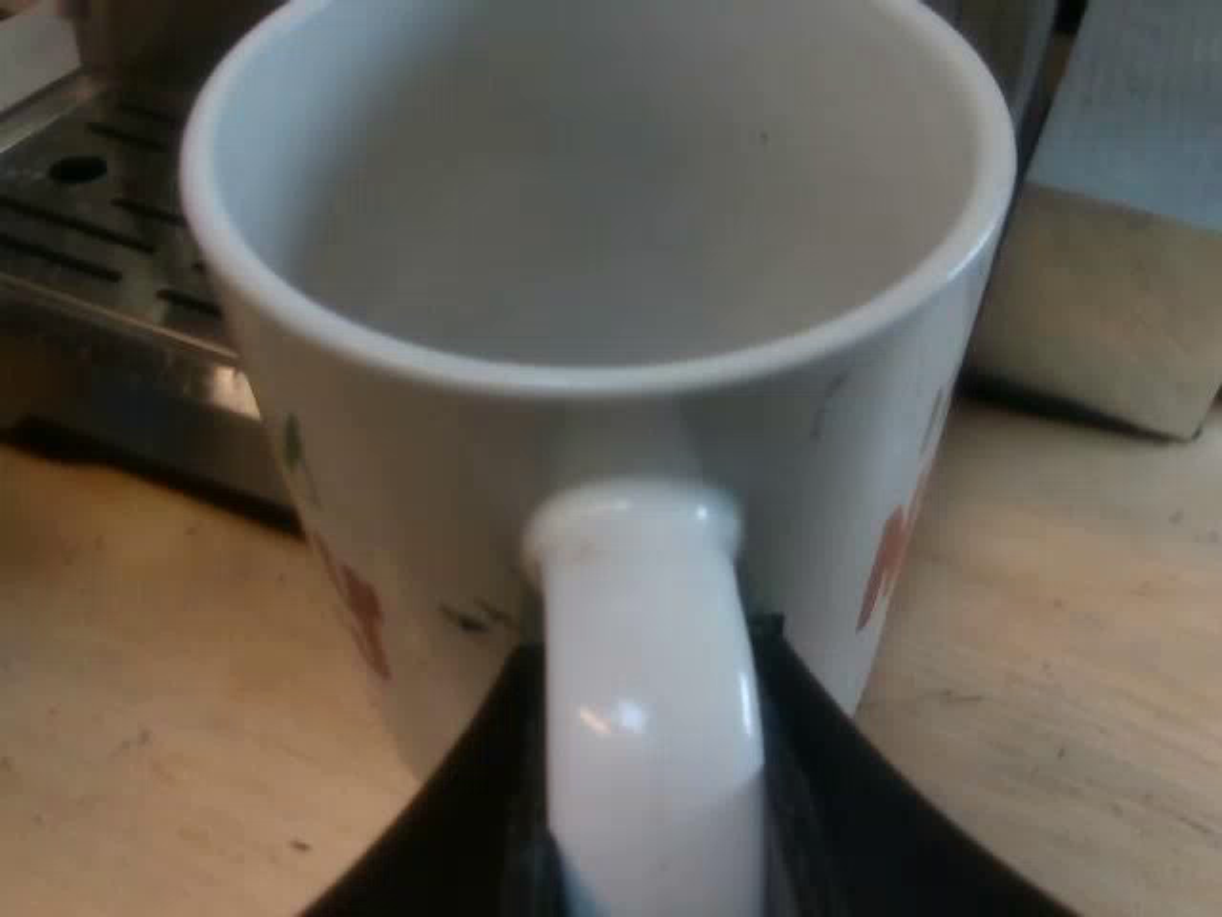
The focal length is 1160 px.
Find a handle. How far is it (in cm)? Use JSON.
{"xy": [655, 744], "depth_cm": 8.0}
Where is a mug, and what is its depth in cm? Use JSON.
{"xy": [600, 287], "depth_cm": 17.1}
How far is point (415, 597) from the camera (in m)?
0.118
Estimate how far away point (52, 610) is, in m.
0.324
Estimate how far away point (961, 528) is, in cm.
36.1
